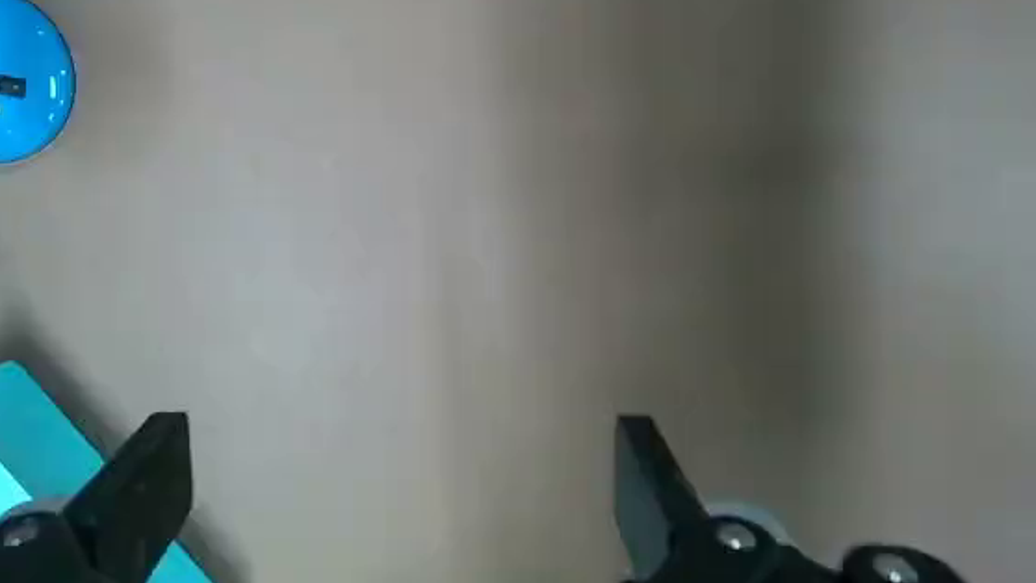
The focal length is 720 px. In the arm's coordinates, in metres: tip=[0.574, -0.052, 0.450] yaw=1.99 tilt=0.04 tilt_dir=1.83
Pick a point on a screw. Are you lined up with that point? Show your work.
Screw: pixel (893, 567)
Where the gripper would land: (420, 180)
Error right in the picture ~ 0.062 m
Error up in the picture ~ 0.013 m (measured in the arm's xy plane; from this camera angle, the point appears below the landing spot)
Picture right, in the arm's axes = (cos(yaw), sin(yaw)) = (cos(1.99), sin(1.99)) = (-0.407, 0.913)
Picture up, in the arm's axes = (-sin(yaw), cos(yaw)) = (-0.913, -0.407)
Move = error right * picture right + error up * picture up = 0.062 * (-0.407, 0.913) + 0.013 * (-0.913, -0.407) = (-0.037, 0.051) m
Target = tip + move = (0.574, -0.052) + (-0.037, 0.051) = (0.537, -0.001) m
Length of the move = sqrt((-0.037)**2 + 0.051**2) = 0.063 m
Lined up (within 0.02 m)? 0.063 >= 0.02, so no
